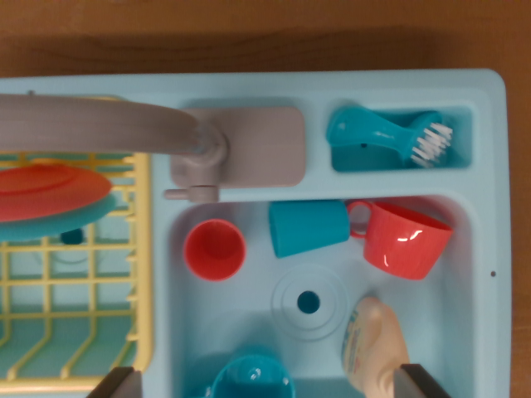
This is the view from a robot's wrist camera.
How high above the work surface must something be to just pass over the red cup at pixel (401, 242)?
~93 millimetres

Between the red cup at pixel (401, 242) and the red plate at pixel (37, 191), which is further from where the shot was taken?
The red cup

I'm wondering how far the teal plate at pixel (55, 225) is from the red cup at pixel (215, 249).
~139 millimetres

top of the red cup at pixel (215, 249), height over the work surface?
~93 millimetres

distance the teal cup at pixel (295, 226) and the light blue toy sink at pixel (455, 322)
~133 millimetres

